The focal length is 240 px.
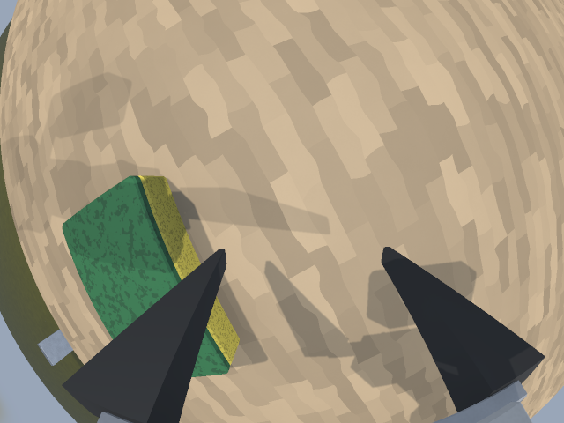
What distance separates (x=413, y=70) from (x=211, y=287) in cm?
15.7

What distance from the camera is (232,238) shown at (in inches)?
5.13

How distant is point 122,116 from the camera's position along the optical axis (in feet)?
0.413

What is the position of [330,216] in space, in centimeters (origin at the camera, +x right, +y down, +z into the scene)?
(2.6, 0.3, 12.5)

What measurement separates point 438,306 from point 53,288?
0.295 metres

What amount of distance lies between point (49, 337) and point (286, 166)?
231.1 cm

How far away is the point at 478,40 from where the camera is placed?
102mm

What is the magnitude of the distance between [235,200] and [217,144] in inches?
1.28

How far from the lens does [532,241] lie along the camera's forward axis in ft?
0.383

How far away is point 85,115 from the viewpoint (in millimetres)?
127

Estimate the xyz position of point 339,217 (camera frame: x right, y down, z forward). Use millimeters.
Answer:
(31, 3, 125)

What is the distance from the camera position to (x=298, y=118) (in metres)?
0.120

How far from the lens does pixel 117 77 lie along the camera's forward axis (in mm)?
122

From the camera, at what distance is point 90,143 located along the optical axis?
0.425 feet
